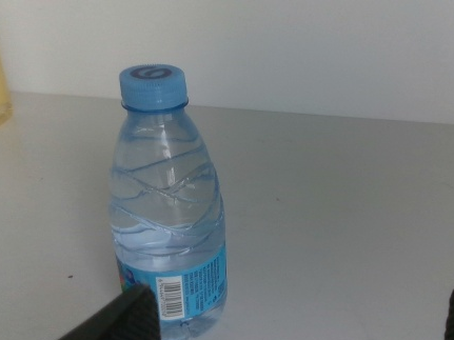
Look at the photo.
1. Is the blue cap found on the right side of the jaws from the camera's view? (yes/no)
No
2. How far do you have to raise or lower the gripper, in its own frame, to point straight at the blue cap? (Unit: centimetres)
Offset is 4.3 cm up.
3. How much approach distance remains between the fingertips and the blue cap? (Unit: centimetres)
About 11.9 cm, forward only.
